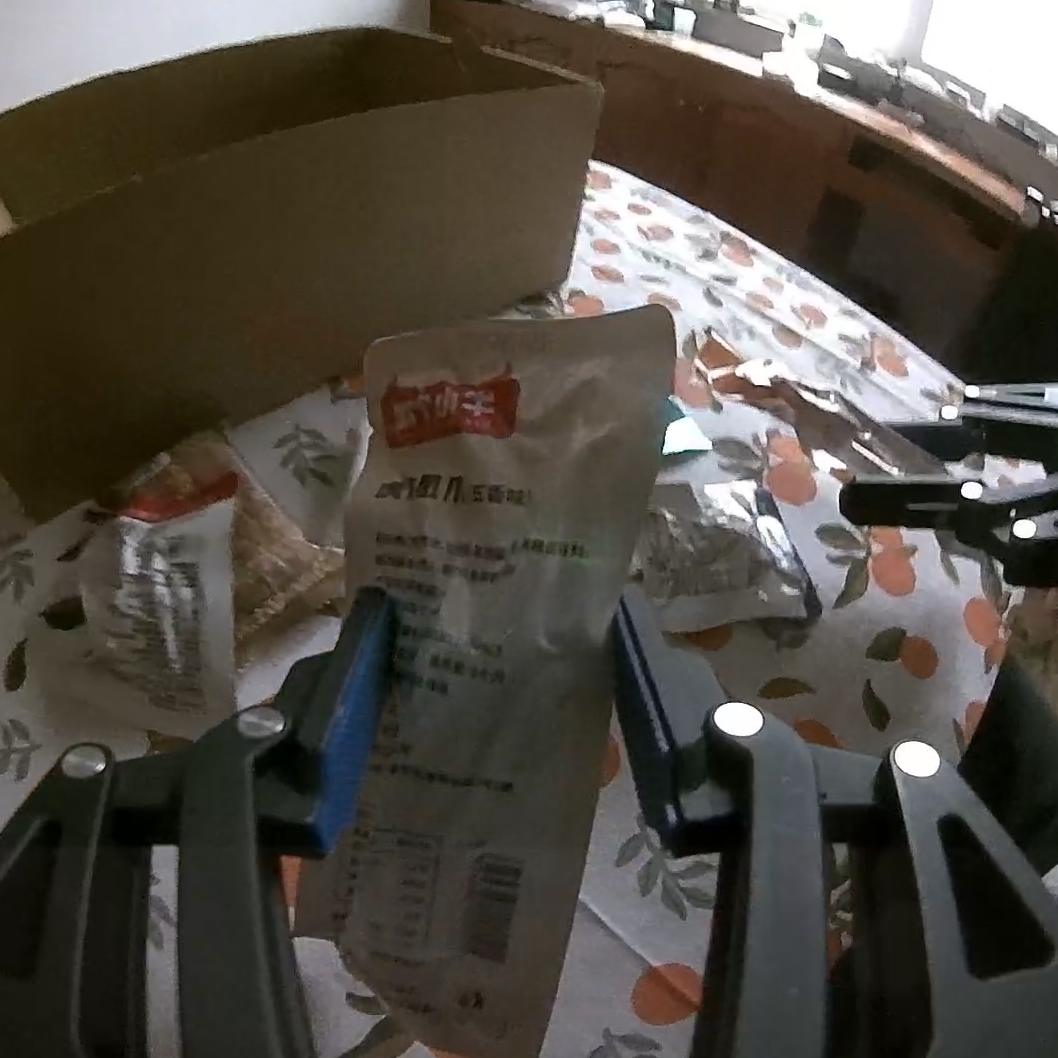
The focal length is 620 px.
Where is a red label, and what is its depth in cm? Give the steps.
Location: (446, 408)
Edge pixels: (382, 417), (517, 401)
Apparent size = √((517 − 382)² + (417 − 401)²) = 136 px
True size ≈ 2.8 cm
Depth = focal length × true size ÷ apparent size = 620 × 2.8 ÷ 136 = 12.8 cm
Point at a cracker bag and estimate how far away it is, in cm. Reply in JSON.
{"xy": [501, 493], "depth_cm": 11.2}
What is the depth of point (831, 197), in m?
1.166
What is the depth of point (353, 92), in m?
0.401
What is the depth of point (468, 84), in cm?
31.2
